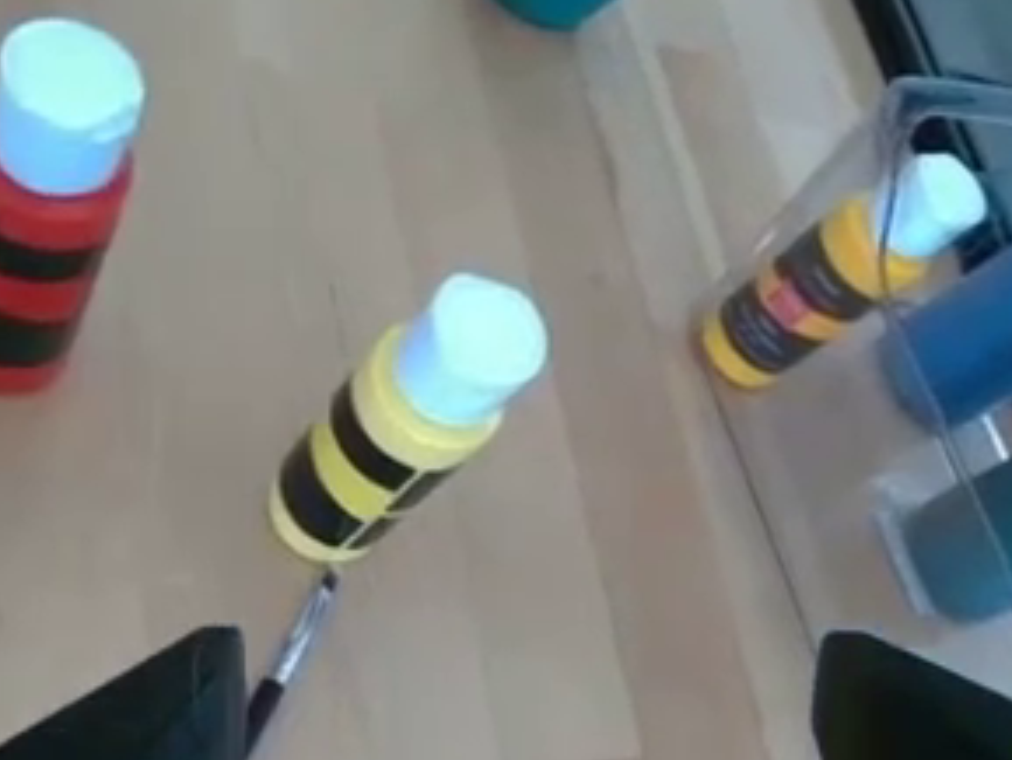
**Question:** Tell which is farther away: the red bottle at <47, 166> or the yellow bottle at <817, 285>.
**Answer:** It's the yellow bottle.

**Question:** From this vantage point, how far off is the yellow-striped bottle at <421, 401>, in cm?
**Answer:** About 24.4 cm.

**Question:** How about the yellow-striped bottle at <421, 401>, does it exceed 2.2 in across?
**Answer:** No.

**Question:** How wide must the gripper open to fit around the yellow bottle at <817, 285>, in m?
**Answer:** 0.031 m, roughly.

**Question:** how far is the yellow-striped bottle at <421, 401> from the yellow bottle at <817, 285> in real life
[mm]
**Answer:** About 179 mm apart.

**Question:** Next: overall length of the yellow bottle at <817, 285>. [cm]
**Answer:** 10.3 cm, roughly.

